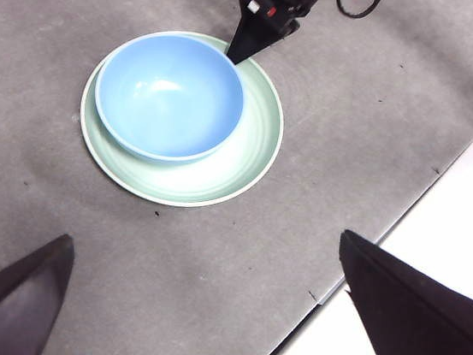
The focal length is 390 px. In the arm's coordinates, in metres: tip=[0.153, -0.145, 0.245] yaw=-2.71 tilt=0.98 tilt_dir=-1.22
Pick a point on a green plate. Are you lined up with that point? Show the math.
Green plate: at (208, 181)
Spot straight below the gripper: (175, 353)
Offset right in the image ≈ 0.026 m
Offset up in the image ≈ 0.153 m
Image right, in the arm's axes = (cos(yaw), sin(yaw)) = (cos(-2.71), sin(-2.71)) = (-0.908, -0.418)
Image up, in the arm's axes = (-sin(yaw), cos(yaw)) = (0.418, -0.908)
Move = offset right · image right + offset up · image up = 0.026 · (-0.908, -0.418) + 0.153 · (0.418, -0.908) = (0.040, -0.150) m
Target = tip + move = (0.153, -0.145) + (0.040, -0.150) = (0.193, -0.295) m
Distance to move = √(0.040² + (-0.150)²) = 0.155 m
Lined up (within 0.02 m)? 0.155 ≥ 0.02, so no
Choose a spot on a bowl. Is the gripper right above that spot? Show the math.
Bowl: at (170, 93)
Spot straight below the gripper: (175, 353)
Offset right in the image ≈ -0.017 m
Offset up in the image ≈ 0.251 m
Image right, in the arm's axes = (cos(yaw), sin(yaw)) = (cos(-2.71), sin(-2.71)) = (-0.908, -0.418)
Image up, in the arm's axes = (-sin(yaw), cos(yaw)) = (0.418, -0.908)
Move = offset right · image right + offset up · image up = -0.017 · (-0.908, -0.418) + 0.251 · (0.418, -0.908) = (0.120, -0.221) m
Target = tip + move = (0.153, -0.145) + (0.120, -0.221) = (0.273, -0.366) m
Distance to move = √(0.120² + (-0.221)²) = 0.251 m
Lined up (within 0.02 m)? 0.251 ≥ 0.02, so no
